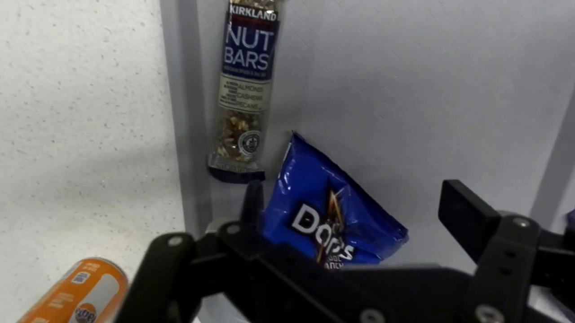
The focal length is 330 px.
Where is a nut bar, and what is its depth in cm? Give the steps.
Location: (245, 89)
Edge pixels: (219, 87), (271, 93)
Size in pixels = √((271 - 219)² + (93 - 87)²) = 52 px
Real size ≈ 3.7 cm
Depth = focal length · real size / size in pixels = 330 · 3.7 / 52 = 23.5 cm
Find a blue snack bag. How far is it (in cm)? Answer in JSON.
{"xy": [329, 198], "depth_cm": 23.3}
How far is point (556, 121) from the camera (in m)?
0.240
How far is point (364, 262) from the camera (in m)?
0.252
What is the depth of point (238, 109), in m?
0.232
